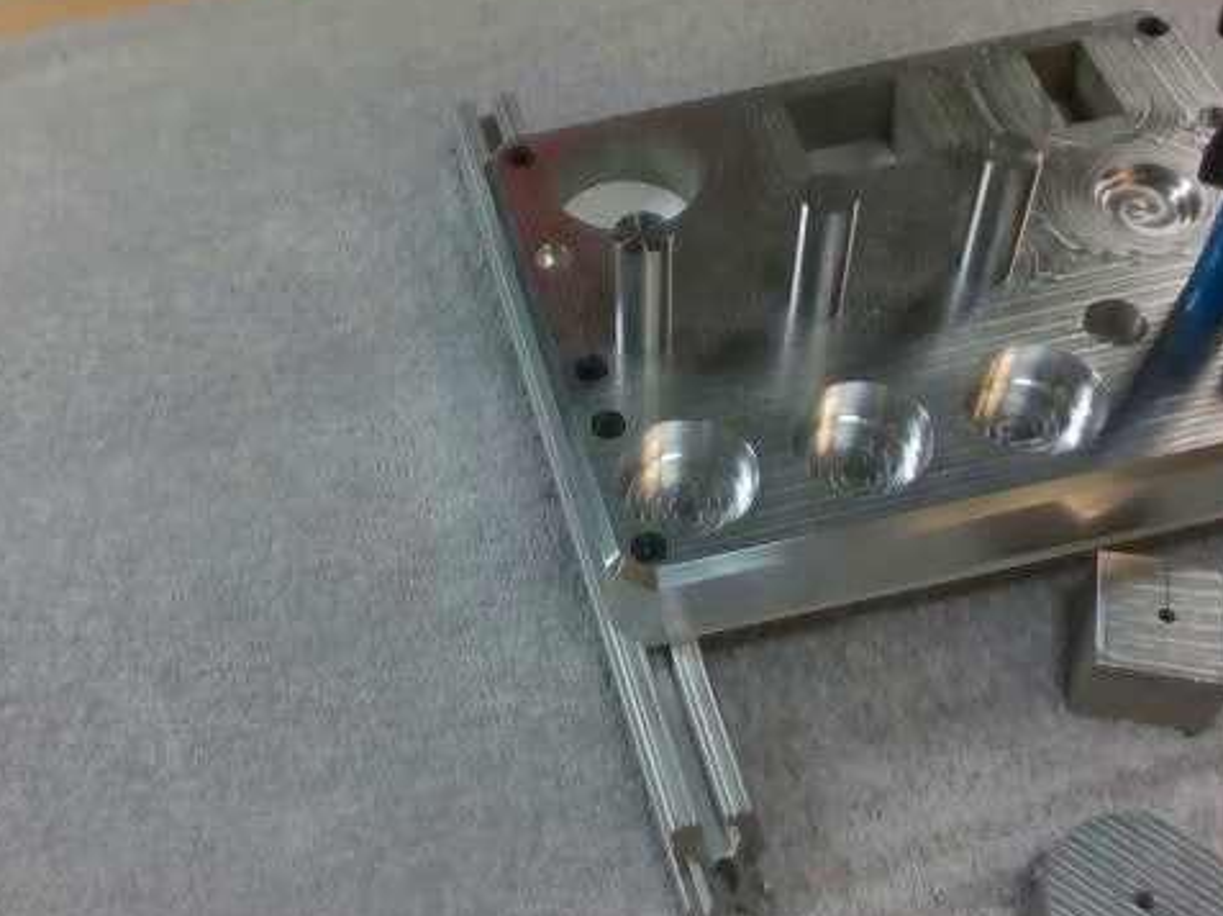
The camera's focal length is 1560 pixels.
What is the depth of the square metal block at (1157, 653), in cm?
45.1
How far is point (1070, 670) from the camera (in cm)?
46.5
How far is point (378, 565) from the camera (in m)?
0.502
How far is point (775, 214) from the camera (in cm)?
49.8
